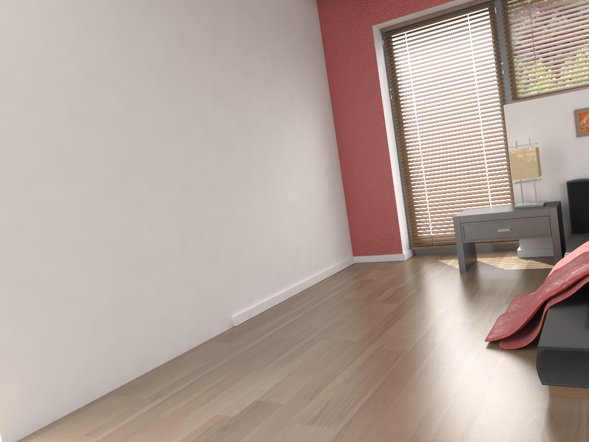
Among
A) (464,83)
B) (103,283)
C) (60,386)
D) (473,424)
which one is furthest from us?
(464,83)

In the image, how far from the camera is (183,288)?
2.95 m

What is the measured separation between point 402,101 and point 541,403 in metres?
3.34

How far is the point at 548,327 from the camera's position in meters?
1.92

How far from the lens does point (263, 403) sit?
6.82ft

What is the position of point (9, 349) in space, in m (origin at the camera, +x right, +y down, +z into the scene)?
(-1.16, 0.52, 2.08)

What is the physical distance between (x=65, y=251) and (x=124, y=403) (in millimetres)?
740

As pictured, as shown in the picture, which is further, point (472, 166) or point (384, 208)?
point (384, 208)

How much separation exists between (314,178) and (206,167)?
1393mm

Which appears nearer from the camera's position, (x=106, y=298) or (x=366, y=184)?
(x=106, y=298)

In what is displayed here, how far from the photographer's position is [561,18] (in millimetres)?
3902

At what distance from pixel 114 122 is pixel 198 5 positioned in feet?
3.71

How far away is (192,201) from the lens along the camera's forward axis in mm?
3072

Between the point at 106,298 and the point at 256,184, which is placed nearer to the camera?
the point at 106,298

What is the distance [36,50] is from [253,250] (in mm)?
1812

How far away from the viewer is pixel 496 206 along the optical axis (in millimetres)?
4351

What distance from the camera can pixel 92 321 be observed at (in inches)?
95.3

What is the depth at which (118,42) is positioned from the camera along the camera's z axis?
2.70 m

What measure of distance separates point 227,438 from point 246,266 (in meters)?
1.70

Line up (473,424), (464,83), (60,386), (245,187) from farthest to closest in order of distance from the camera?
(464,83) → (245,187) → (60,386) → (473,424)

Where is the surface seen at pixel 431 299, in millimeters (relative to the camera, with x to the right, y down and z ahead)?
(864, 497, 3227)

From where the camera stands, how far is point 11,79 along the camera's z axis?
2186mm

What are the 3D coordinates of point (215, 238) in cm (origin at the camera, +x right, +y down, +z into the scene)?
(-50, 11, 323)
